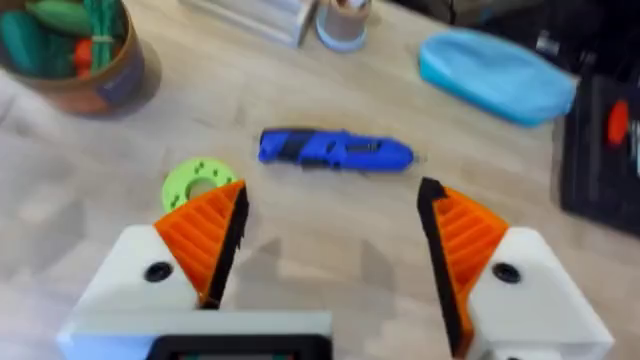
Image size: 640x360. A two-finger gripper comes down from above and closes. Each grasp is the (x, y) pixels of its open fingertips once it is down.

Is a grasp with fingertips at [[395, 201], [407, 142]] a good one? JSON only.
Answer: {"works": false, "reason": "off_balance"}

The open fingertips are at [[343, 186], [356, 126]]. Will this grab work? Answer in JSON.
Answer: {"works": true}

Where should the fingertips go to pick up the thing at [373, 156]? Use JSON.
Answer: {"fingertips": [[332, 179], [334, 129]]}

